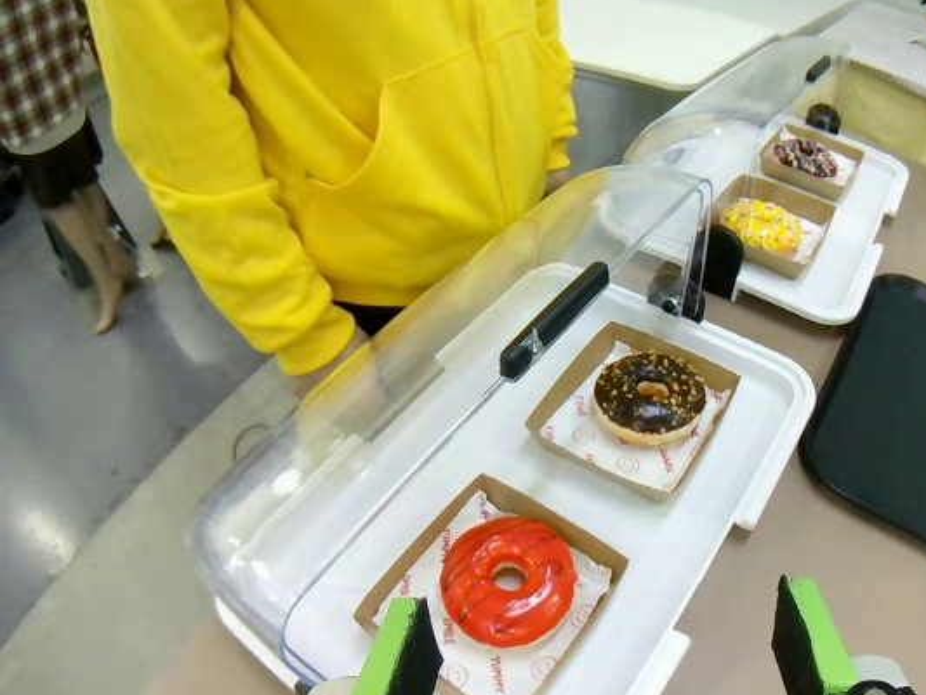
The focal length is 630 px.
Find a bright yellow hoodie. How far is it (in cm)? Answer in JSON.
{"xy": [334, 141], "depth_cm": 47.4}
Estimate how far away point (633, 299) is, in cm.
59.9
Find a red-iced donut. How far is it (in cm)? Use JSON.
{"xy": [499, 615], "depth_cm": 38.4}
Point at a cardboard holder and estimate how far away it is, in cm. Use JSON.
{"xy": [720, 377], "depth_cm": 53.9}
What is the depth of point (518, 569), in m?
0.415
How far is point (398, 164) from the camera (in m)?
0.500
